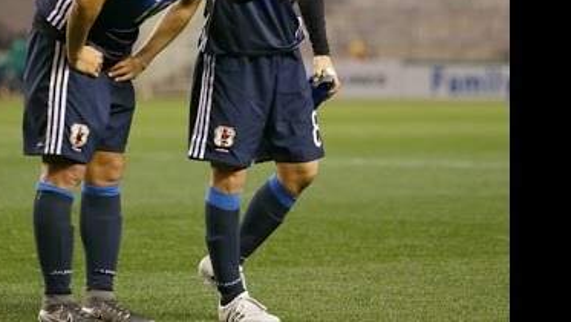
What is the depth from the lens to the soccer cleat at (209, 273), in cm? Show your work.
Edges: (197, 267), (246, 282)
True span across the line of sight: about 23.5 cm
Span in the image = sqrt((246 - 197)^2 + (282 - 267)^2) = 51 px
Focal length: about 3530 px
Distance from the camera = focal length * true span / span in the image = 3530 * 23.5 / 51 = 1626.6 cm
